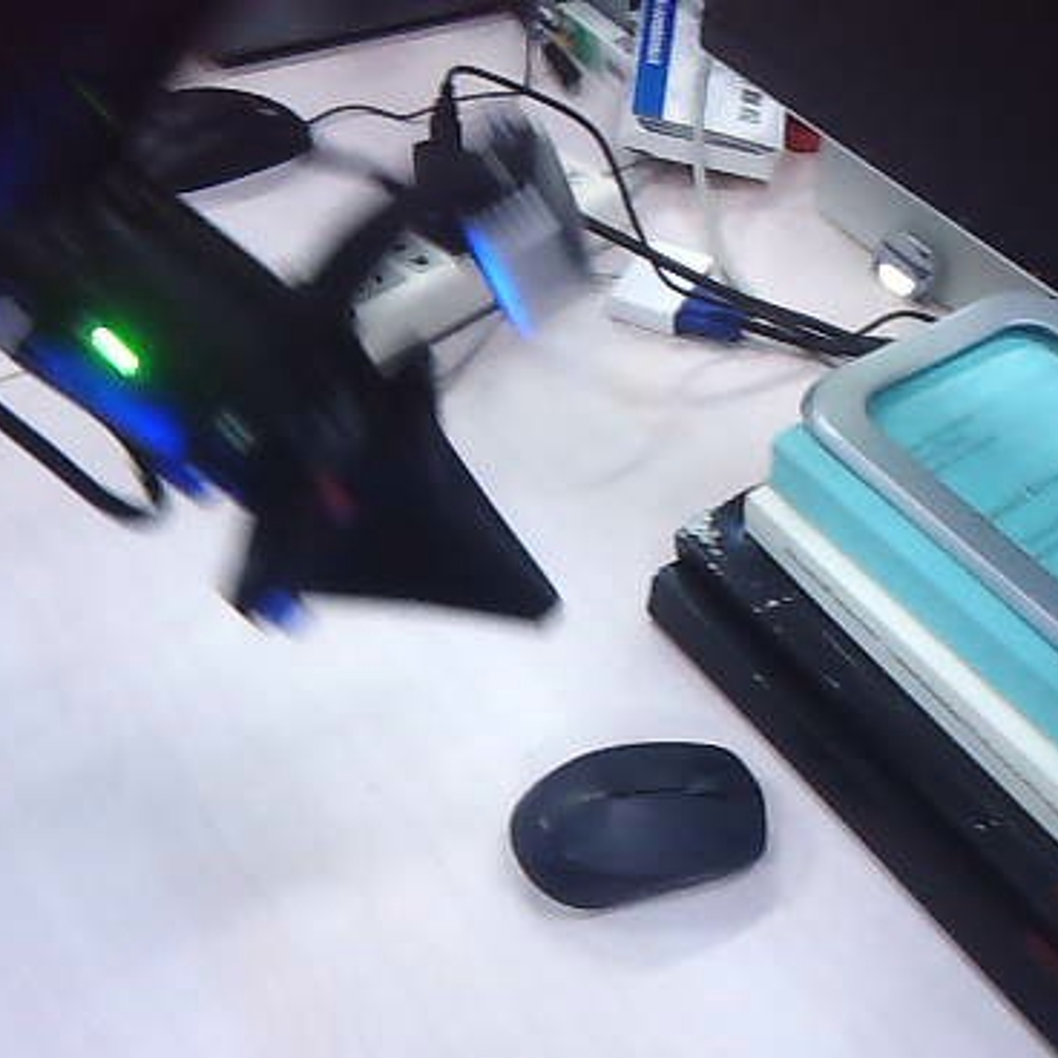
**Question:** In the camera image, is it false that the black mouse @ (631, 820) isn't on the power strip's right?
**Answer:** yes

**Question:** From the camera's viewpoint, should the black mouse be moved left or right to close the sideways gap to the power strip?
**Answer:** left

